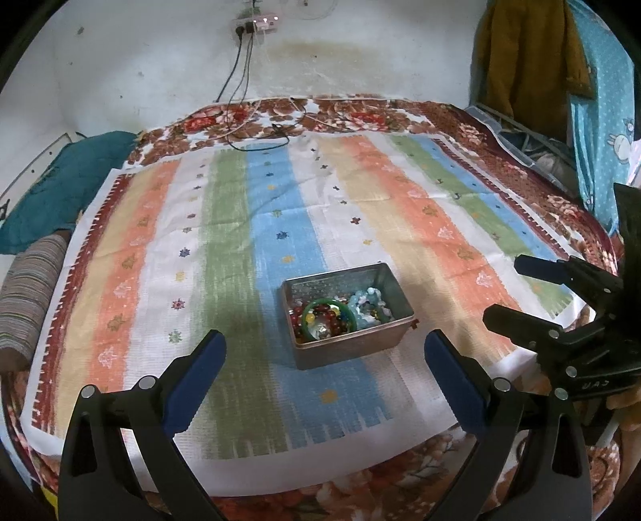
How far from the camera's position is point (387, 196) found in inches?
20.95

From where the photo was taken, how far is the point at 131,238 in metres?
0.412

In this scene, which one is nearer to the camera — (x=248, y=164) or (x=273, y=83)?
(x=248, y=164)

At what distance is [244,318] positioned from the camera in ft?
1.042

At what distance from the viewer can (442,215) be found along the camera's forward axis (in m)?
0.507

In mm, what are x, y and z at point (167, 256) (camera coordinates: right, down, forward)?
(-287, -15, 385)

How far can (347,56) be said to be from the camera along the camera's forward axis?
2.551ft

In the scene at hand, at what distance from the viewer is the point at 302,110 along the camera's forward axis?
83.8 cm

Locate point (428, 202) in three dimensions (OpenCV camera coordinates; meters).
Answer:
(0.246, -0.146, 0.535)

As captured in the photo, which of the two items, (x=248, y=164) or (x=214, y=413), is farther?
(x=248, y=164)

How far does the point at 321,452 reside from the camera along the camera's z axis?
0.662 feet

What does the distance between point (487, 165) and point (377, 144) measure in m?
0.480

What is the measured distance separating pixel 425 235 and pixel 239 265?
1.156 feet

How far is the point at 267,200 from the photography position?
504 millimetres

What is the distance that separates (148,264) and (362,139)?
2.402 feet

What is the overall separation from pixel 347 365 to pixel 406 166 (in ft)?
1.940

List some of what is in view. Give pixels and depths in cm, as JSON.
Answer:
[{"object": "striped cloth", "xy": [248, 224], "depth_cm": 45.2}]

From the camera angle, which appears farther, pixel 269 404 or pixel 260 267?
pixel 260 267
